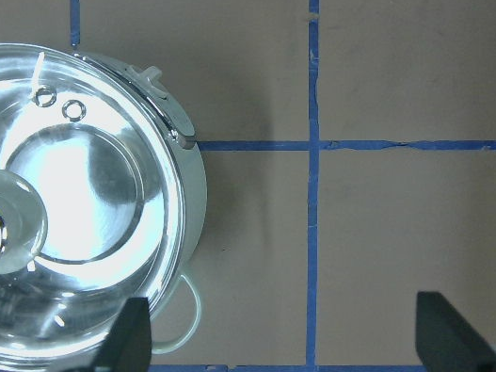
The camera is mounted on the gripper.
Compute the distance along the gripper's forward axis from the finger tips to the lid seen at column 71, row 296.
The fingertips would draw level with the lid seen at column 71, row 296 after a forward move of 22.3 cm.
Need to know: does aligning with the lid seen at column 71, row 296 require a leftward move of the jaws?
Yes.
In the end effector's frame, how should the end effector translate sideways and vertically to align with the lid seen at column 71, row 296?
In the tool frame, pointing the fingers straight at the lid seen at column 71, row 296 calls for a shift of 17.2 cm left and 9.7 cm down.
